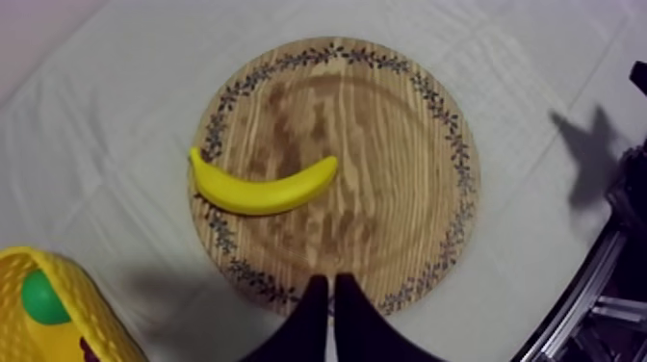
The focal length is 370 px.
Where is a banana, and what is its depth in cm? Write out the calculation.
Pixel: (245, 197)
Endpoints: (196, 179), (324, 187)
Span in pixels = sqrt((324 - 196)^2 + (187 - 179)^2) = 128 px
True span: about 12.4 cm
Depth = focal length * true span / span in pixels = 370 * 12.4 / 128 = 35.8 cm
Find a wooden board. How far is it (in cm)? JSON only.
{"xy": [331, 97], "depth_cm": 37.9}
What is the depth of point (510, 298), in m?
0.35
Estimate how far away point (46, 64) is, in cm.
38.3
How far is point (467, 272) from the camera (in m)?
0.36
